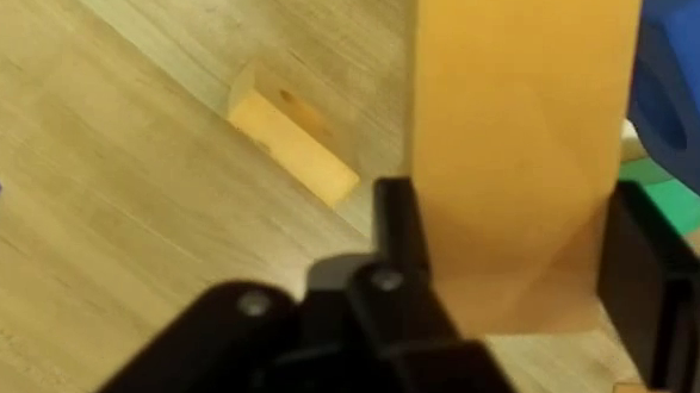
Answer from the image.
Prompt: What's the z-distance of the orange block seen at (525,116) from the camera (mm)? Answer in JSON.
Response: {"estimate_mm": 158}

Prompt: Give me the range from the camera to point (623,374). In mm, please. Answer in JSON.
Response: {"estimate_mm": 604}

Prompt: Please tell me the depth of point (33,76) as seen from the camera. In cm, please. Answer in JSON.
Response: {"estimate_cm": 50.5}

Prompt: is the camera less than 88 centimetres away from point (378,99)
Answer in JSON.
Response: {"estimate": true}

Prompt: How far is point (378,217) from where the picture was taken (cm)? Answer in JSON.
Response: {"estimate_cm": 15.2}

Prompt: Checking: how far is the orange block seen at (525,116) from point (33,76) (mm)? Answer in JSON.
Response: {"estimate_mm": 412}

